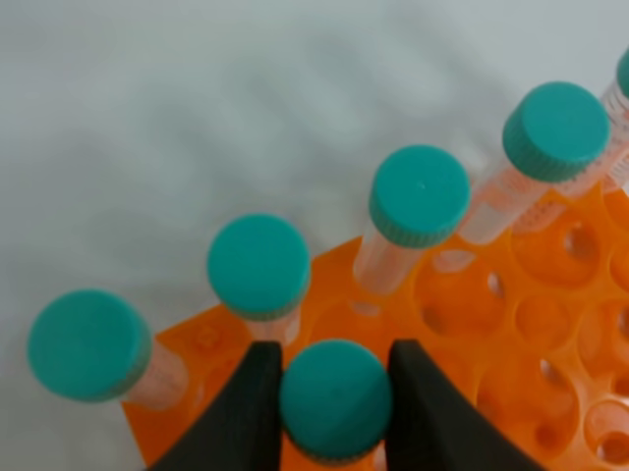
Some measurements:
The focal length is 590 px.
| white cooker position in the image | no white cooker in view |
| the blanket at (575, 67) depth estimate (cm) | not in this picture |
